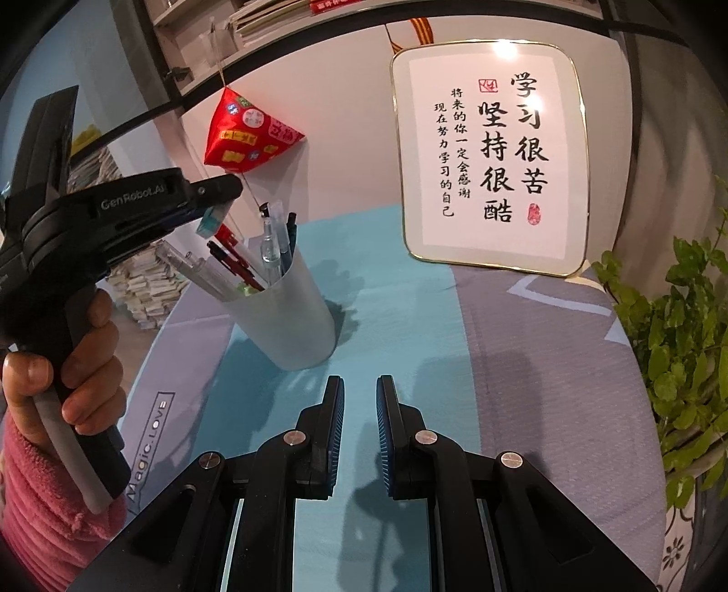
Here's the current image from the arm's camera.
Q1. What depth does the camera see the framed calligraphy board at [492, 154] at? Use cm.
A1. 21.1

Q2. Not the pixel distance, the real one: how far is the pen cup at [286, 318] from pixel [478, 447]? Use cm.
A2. 16.2

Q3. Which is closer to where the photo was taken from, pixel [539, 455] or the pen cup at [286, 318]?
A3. pixel [539, 455]

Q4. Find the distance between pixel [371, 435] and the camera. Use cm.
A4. 18.7

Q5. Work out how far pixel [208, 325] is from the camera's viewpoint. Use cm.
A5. 33.0

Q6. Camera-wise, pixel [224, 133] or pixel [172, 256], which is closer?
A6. pixel [172, 256]

